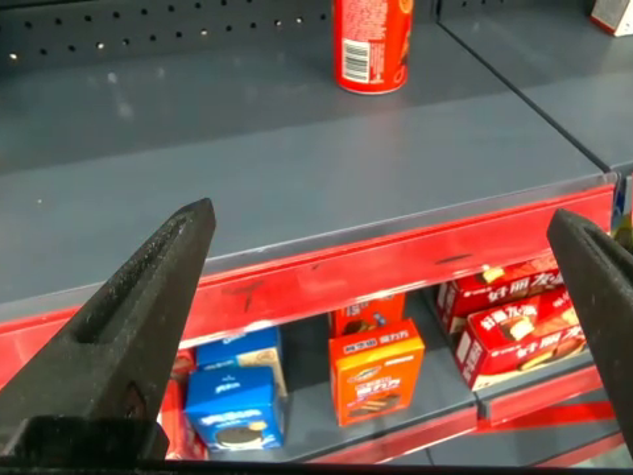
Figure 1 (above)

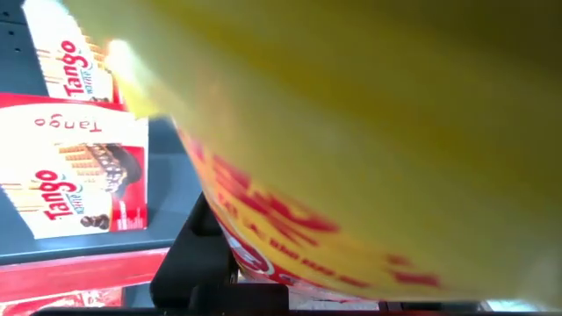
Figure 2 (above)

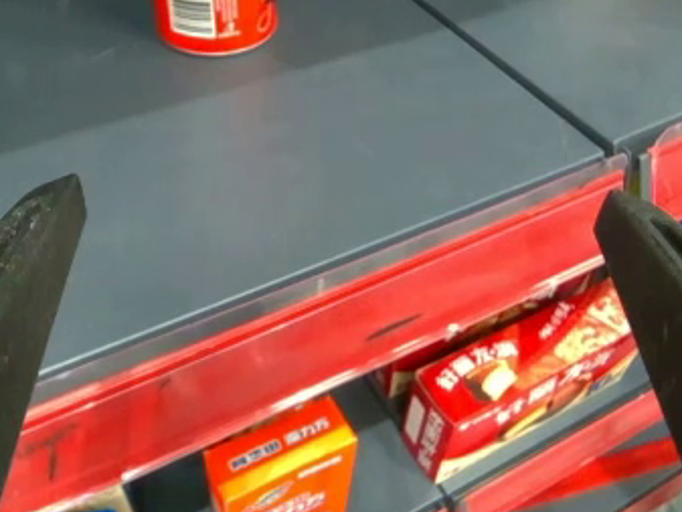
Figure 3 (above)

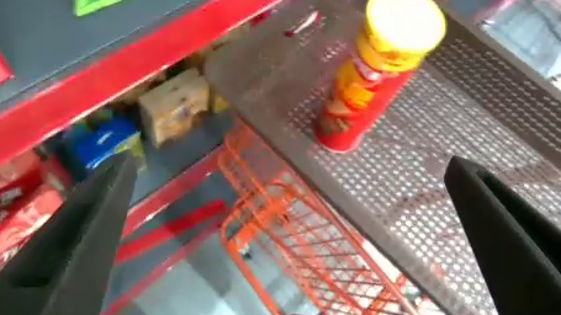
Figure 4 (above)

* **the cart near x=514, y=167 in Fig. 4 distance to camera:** 59.8 centimeters
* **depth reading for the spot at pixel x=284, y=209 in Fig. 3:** 27.4 centimeters
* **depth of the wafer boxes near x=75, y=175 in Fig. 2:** 21.3 centimeters
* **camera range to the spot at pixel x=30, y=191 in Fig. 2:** 21.4 centimeters
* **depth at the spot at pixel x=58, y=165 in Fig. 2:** 20.0 centimeters
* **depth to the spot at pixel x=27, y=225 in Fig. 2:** 26.8 centimeters
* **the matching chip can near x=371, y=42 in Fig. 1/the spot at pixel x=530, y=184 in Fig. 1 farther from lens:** the matching chip can near x=371, y=42 in Fig. 1
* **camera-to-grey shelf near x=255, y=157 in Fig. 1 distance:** 32.5 centimeters
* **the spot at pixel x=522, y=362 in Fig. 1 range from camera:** 59.0 centimeters
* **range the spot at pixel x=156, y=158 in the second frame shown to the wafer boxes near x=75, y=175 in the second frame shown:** 15.4 centimeters
